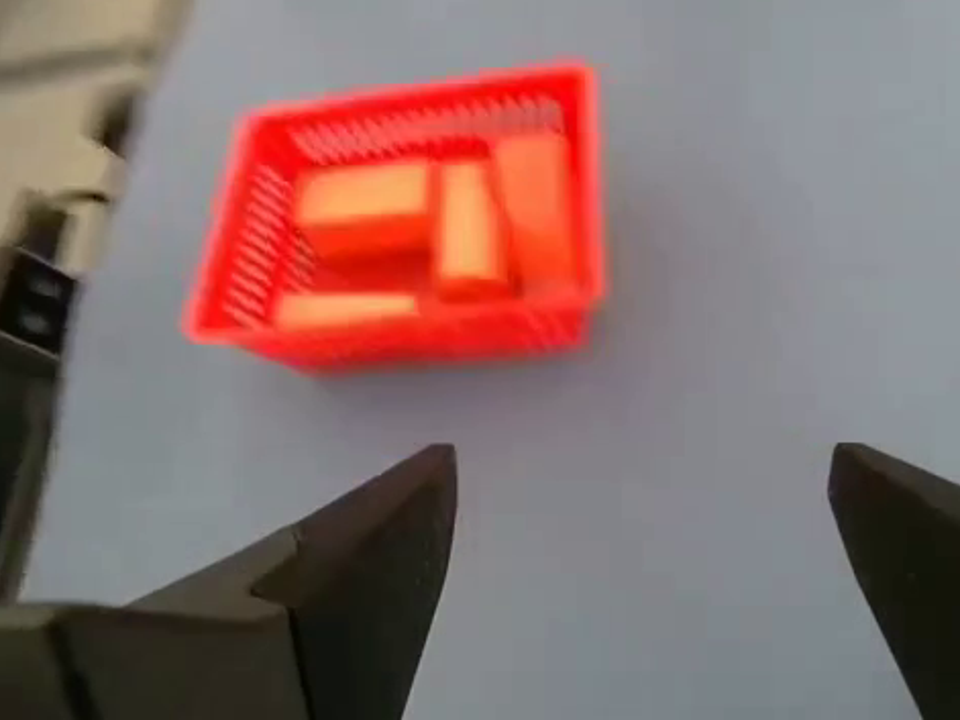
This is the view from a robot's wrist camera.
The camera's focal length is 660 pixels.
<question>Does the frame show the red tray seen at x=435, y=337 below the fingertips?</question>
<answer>no</answer>
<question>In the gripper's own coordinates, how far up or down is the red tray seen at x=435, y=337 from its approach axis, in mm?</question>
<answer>down: 23</answer>
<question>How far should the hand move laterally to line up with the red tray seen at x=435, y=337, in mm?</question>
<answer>left: 64</answer>
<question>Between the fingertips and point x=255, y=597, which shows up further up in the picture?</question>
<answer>the fingertips</answer>
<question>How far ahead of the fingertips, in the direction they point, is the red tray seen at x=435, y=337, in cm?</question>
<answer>13.4</answer>
